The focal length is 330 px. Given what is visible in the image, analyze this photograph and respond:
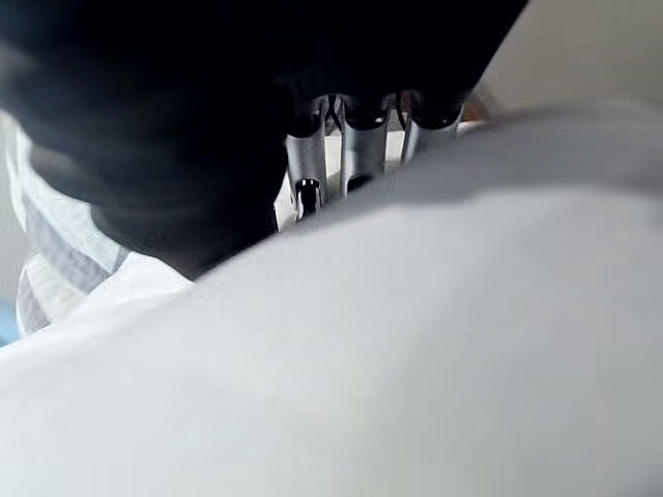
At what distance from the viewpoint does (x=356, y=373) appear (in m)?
0.06

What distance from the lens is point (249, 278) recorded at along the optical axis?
8.8cm

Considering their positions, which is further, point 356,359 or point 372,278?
point 372,278

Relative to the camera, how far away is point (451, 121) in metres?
0.09

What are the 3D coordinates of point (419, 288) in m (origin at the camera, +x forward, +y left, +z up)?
(0.075, -0.024, -0.006)

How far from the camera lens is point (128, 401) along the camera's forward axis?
0.07 meters

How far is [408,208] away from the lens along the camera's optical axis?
0.10 metres

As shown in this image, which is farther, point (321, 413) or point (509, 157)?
point (509, 157)

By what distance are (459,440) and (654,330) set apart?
4.2 centimetres

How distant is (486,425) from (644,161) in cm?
9.3

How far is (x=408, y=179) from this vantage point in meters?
0.09

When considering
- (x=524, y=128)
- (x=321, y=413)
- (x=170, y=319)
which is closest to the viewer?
(x=321, y=413)

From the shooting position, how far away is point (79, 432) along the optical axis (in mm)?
69

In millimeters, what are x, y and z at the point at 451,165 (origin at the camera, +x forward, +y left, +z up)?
(95, -39, 29)

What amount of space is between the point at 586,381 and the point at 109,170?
0.317ft

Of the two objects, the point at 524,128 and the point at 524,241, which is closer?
the point at 524,241

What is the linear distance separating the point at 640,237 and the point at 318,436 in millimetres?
85

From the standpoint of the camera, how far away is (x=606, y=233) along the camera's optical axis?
79mm

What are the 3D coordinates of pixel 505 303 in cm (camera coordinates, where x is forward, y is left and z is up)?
(7.1, -4.1, -0.9)

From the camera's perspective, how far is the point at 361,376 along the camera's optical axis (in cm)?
6.3

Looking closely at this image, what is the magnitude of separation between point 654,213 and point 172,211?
0.11m

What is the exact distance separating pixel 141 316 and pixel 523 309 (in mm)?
96

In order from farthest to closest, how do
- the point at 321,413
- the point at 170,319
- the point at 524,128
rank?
the point at 524,128, the point at 170,319, the point at 321,413
